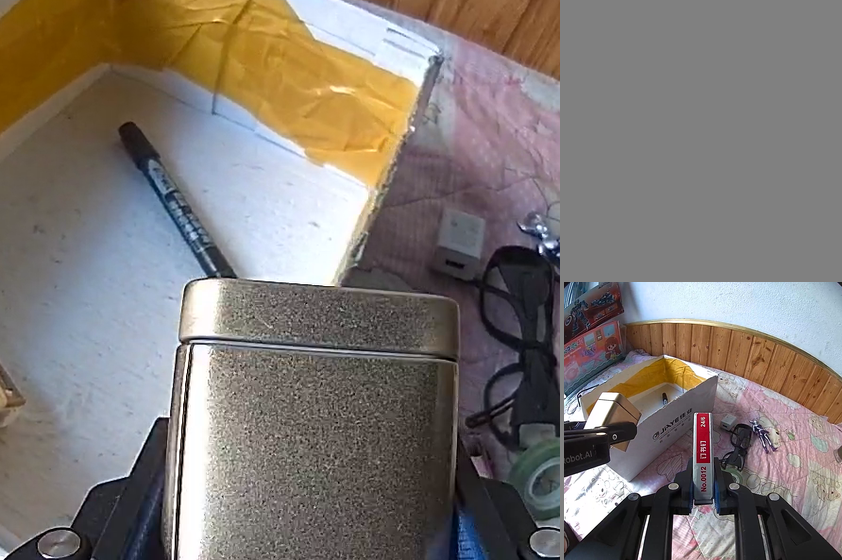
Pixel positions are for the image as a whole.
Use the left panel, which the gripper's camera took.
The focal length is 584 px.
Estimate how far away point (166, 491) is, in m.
0.090
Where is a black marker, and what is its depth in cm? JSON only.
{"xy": [175, 208], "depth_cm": 32.5}
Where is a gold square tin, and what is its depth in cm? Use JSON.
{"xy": [312, 440], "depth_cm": 9.0}
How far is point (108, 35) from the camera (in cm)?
36.6
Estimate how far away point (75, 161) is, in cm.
34.1
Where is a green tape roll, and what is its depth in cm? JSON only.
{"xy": [552, 477], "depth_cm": 27.9}
